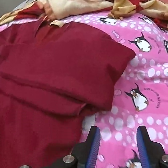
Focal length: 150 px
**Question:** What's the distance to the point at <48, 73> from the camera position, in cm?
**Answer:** 30.4 centimeters.

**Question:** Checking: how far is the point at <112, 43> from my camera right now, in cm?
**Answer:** 29.3 centimeters.

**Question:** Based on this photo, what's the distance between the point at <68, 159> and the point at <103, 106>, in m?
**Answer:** 0.166 meters.

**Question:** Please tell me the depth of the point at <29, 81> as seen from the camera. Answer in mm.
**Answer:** 315 millimeters.

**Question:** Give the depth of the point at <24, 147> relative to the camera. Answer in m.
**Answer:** 0.227 meters.

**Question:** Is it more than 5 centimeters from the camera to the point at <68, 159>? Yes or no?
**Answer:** Yes.

